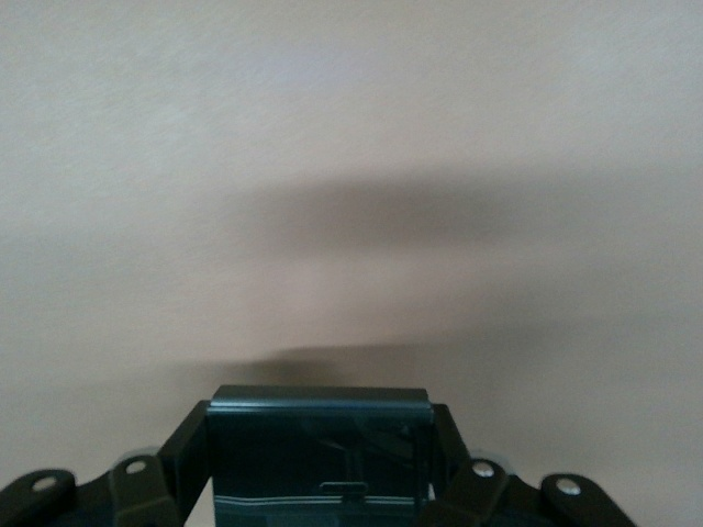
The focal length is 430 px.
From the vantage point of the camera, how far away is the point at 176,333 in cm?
18.5

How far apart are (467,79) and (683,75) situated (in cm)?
9.0

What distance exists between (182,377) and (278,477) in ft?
0.246

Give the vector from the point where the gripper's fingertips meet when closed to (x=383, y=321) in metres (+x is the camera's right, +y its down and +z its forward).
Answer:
(0.024, -0.035, 0.025)

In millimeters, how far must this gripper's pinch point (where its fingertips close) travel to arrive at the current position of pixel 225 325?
60

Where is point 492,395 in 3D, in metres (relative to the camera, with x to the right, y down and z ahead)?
(0.066, 0.062, 0.202)

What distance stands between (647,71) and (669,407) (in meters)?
0.159

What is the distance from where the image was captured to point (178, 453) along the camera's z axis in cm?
11.9

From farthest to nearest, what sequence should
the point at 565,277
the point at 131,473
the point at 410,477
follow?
the point at 565,277
the point at 410,477
the point at 131,473

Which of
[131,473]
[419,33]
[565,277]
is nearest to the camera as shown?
[131,473]

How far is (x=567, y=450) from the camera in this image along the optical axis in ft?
0.695

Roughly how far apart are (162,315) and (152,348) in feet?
0.053

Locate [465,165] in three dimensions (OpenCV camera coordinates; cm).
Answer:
(4.6, -4.1, 17.5)

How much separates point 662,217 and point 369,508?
17.2 centimetres

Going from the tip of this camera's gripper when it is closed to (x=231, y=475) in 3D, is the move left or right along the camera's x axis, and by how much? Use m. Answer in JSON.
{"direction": "left", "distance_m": 0.030}

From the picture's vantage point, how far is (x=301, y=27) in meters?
0.160

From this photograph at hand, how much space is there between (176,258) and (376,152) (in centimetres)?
9.4

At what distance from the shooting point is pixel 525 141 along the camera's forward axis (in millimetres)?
175

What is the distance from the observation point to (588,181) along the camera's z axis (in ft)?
0.591

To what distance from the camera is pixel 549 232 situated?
0.605 feet

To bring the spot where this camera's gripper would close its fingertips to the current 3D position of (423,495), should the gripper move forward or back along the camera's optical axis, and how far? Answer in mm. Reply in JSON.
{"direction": "back", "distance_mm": 24}

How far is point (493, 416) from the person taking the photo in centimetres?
20.4

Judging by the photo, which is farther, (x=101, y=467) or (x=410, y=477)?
(x=101, y=467)

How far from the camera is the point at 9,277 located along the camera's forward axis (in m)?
0.174

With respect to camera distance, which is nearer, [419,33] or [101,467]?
[419,33]

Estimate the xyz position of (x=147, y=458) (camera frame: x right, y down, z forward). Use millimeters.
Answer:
(-57, 53, 116)

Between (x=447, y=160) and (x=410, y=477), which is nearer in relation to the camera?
(x=410, y=477)
